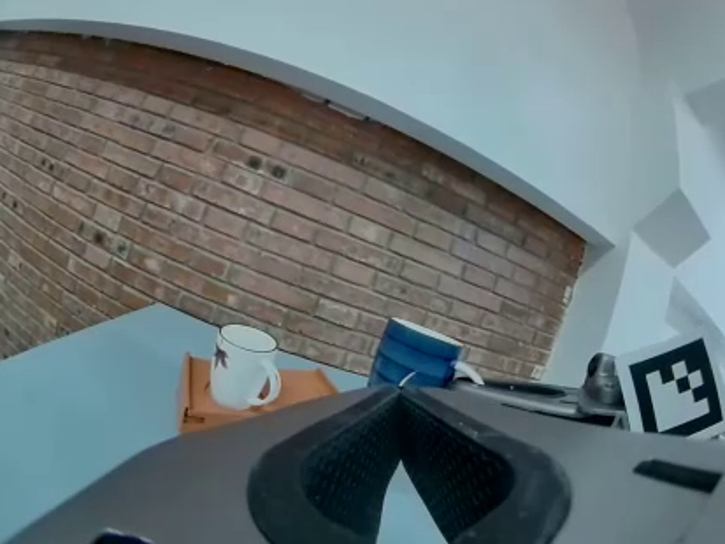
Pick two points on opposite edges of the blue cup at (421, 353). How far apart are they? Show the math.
True size ≈ 7.3 cm
Opposite edges: (376, 350), (462, 356)
Size in the image = √((462 - 376)² + (356 - 350)²) = 86 px
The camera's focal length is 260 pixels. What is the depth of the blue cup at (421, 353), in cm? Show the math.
Depth = focal length × true size / size in the image = 260 × 7.3 / 86 = 22.1 cm
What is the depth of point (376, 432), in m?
0.09
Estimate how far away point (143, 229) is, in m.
0.56
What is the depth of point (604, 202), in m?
0.71
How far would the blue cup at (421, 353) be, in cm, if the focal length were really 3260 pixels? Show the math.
Depth = focal length × true size / size in the image = 3260 × 7.3 / 86 = 276.7 cm
